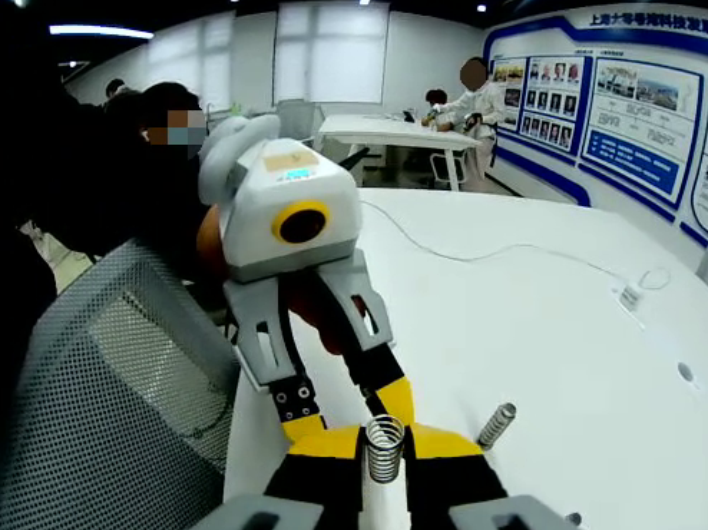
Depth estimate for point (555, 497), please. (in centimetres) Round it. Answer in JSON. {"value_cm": 15}
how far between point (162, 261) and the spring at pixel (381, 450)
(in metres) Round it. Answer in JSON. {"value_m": 0.23}
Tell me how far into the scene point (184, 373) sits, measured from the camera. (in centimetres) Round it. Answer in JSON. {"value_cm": 24}
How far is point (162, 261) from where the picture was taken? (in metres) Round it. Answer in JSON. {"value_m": 0.23}
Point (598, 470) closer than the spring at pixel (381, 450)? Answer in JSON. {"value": false}
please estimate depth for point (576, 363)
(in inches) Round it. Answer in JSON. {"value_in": 11}
